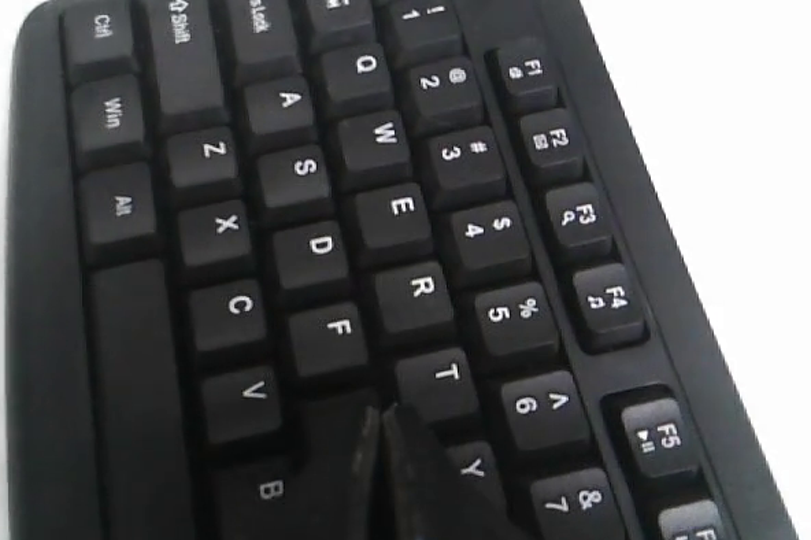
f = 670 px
* **axial distance tip to the keyboard located at (288,211):** 3.9 cm
* **required lateral move for the keyboard located at (288,211):** Left
